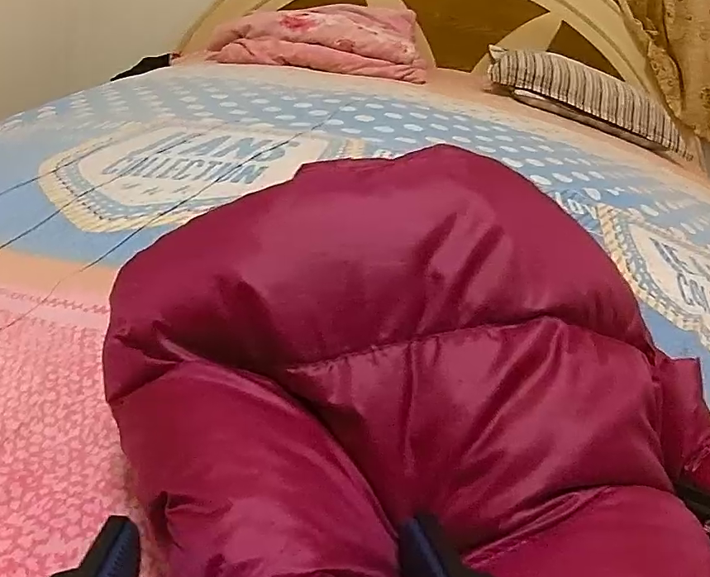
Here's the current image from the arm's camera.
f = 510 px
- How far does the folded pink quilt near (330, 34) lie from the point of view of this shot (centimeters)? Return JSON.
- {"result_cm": 123.3}
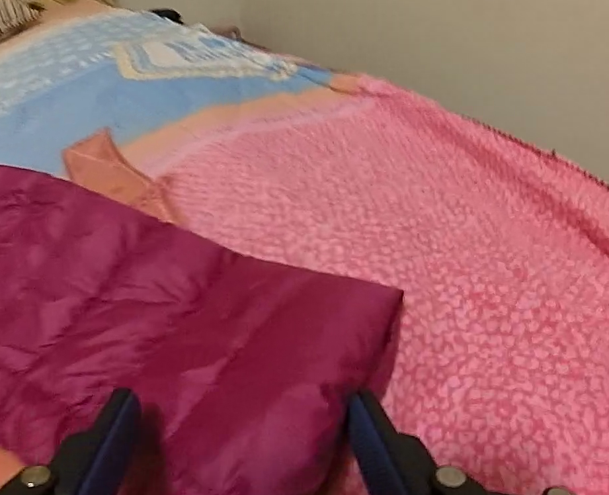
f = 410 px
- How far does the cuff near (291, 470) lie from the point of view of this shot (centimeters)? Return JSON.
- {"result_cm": 9.0}
